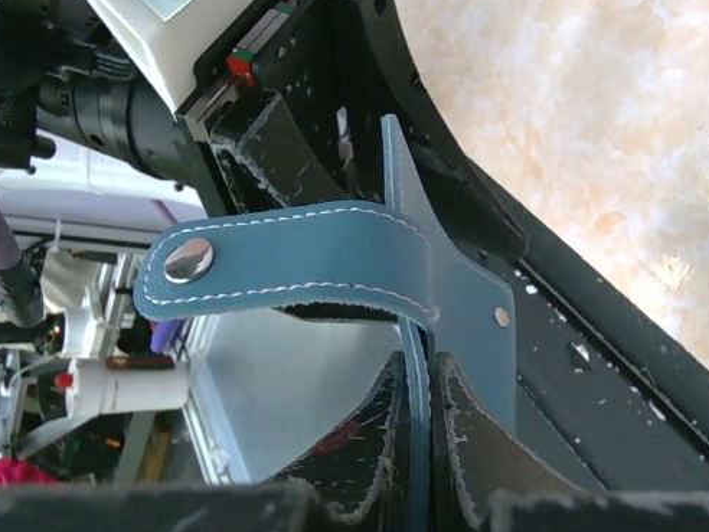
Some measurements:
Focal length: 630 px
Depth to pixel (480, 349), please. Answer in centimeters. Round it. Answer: Pixel (480, 349) sits about 15 centimeters away.
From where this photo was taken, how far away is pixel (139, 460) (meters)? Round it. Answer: Somewhere near 3.33 meters.
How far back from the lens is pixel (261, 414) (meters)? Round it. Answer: 0.80 meters.
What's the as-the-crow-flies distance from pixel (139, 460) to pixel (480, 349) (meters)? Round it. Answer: Somewhere around 3.50 meters.
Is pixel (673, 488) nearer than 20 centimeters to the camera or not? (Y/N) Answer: N
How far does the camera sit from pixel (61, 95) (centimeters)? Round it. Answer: Roughly 23 centimeters from the viewpoint.
